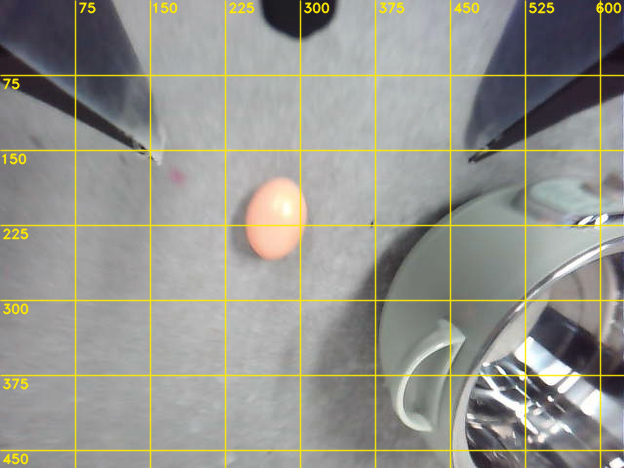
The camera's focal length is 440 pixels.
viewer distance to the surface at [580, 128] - 0.379 m
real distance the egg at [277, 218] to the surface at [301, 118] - 0.077 m
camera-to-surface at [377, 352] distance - 0.406 m
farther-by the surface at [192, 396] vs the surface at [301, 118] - 0.053 m
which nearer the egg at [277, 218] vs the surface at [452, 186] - the egg at [277, 218]
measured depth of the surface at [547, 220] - 0.282 m
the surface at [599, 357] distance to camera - 0.374 m
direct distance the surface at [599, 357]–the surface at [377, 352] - 0.185 m
